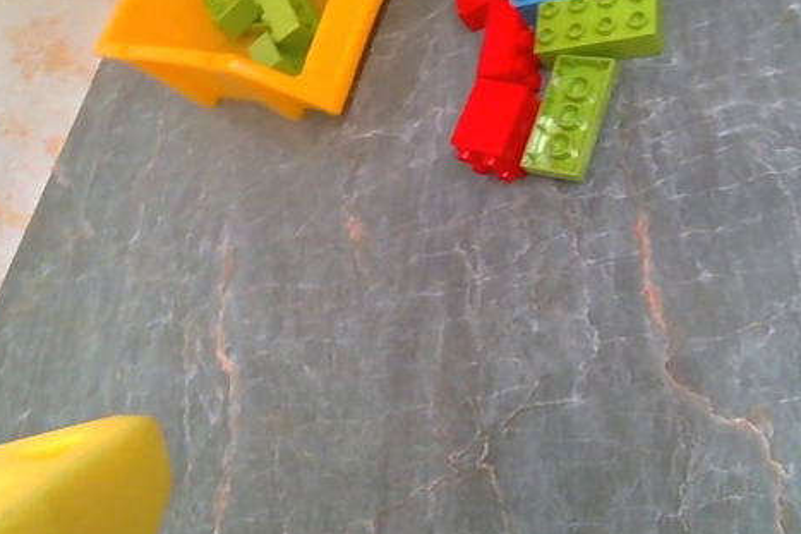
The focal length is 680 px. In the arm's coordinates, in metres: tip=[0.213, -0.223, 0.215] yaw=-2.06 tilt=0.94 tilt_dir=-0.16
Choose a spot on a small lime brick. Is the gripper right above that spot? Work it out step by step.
Small lime brick: pixel (580, 84)
Where the gripper would land: (724, 477)
Offset right in the picture ≈ -0.042 m
Offset up in the picture ≈ 0.186 m
Picture right, in the arm's axes = (cos(yaw), sin(yaw)) = (cos(-2.06), sin(-2.06)) = (-0.470, -0.883)
Picture up, in the arm's axes = (-sin(yaw), cos(yaw)) = (0.883, -0.470)
Move = offset right × picture right + offset up × picture up = -0.042 × (-0.470, -0.883) + 0.186 × (0.883, -0.470) = (0.184, -0.050) m
New position = tip + move = (0.213, -0.223) + (0.184, -0.050) = (0.397, -0.273) m
Distance to move = √(0.184² + (-0.050)²) = 0.191 m
Lined up (within 0.02 m)? 0.191 ≥ 0.02, so no
